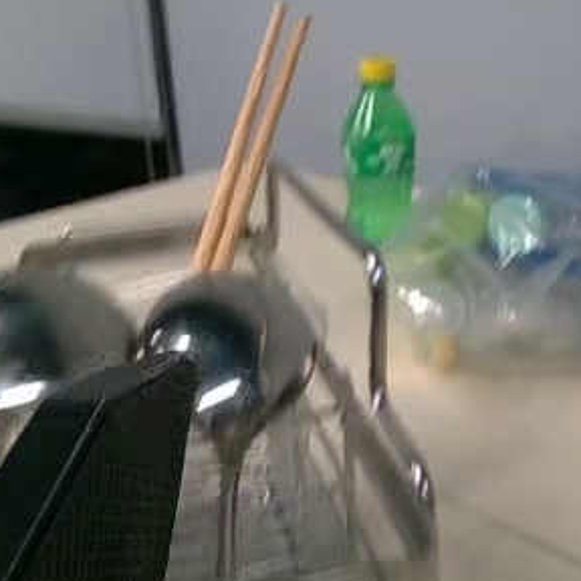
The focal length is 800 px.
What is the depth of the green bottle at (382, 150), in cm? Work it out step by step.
Real size: about 5.6 cm
Endpoints: (343, 150), (414, 150)
Size in the image = 414 - 343 = 71 px
Depth = focal length * real size / size in the image = 800 * 5.6 / 71 = 63.1 cm
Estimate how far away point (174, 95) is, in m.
1.201
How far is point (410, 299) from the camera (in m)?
0.460
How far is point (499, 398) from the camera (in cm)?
46.3
